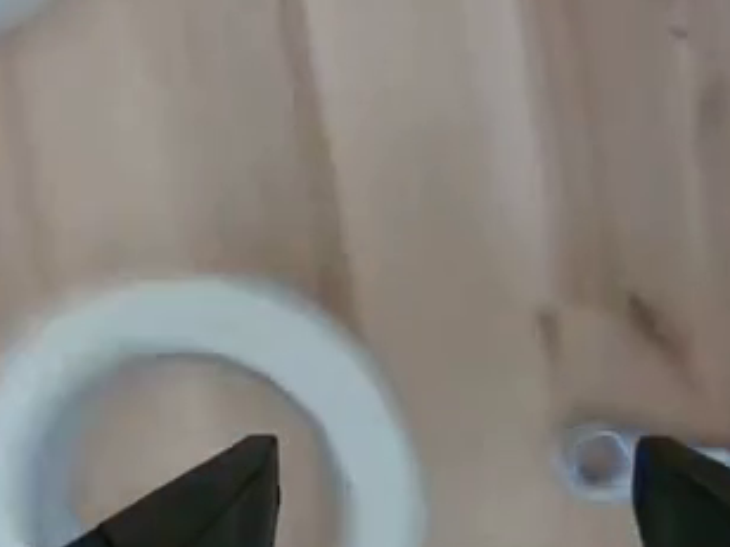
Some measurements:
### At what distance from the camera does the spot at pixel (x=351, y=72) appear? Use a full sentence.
The camera is separated from the spot at pixel (x=351, y=72) by 18.6 cm.

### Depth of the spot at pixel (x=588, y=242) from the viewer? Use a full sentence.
Relative to the camera, the spot at pixel (x=588, y=242) sits at a depth of 18.5 cm.

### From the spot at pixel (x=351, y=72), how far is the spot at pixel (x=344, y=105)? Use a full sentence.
The spot at pixel (x=351, y=72) and the spot at pixel (x=344, y=105) sit about 0.8 cm from each other.

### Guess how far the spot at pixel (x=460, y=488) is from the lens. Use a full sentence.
Seen from the camera, the spot at pixel (x=460, y=488) lies at a depth of 19.4 cm.

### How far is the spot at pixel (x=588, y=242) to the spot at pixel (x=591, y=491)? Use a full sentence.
Measured in 3D, the distance from the spot at pixel (x=588, y=242) to the spot at pixel (x=591, y=491) is 6.4 cm.

